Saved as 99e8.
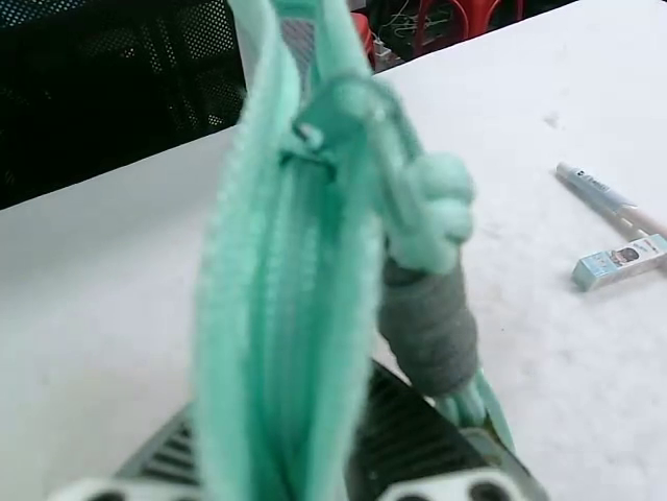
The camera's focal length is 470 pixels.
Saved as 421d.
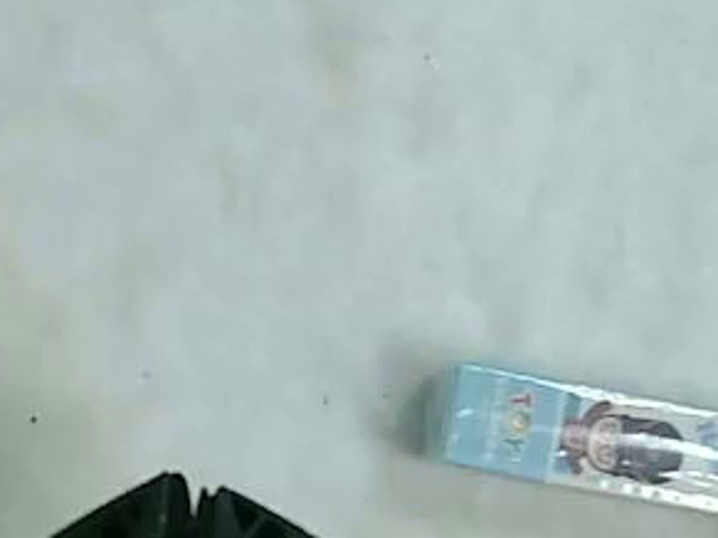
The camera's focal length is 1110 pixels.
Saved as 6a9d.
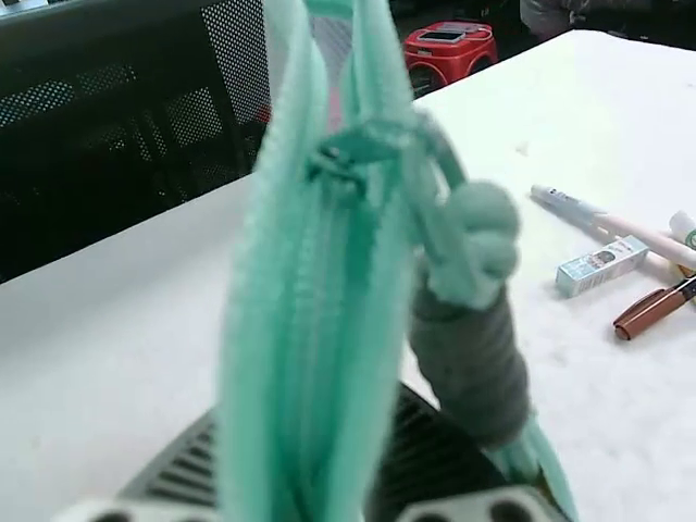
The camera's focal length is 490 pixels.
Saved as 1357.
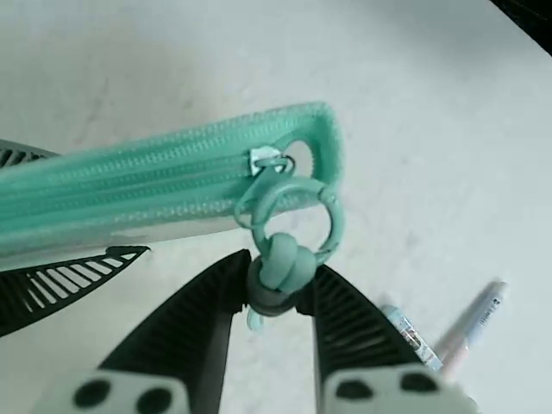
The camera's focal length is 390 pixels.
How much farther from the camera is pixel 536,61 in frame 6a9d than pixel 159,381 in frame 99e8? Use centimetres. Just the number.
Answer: 34.7
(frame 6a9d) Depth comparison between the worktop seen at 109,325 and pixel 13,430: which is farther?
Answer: worktop seen at 109,325
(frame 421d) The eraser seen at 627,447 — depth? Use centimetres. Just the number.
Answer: 17.1
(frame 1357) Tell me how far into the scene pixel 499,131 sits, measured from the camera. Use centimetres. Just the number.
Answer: 35.6
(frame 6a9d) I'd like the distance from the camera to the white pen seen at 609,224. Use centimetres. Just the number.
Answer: 34.8
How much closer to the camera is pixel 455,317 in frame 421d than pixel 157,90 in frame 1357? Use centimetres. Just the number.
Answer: 11.1
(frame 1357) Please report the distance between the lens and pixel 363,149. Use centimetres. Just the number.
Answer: 32.9
